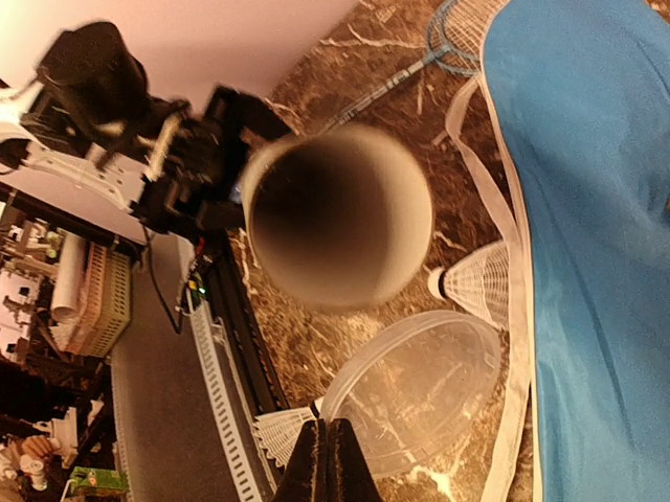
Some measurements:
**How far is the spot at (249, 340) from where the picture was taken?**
That's 440 millimetres.

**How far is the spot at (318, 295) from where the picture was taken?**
That's 127 millimetres.

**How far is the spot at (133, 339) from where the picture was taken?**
That's 689 millimetres.

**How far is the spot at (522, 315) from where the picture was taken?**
That's 230 millimetres.

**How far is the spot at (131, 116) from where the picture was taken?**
That's 224 millimetres.

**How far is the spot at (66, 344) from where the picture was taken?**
That's 679 millimetres.

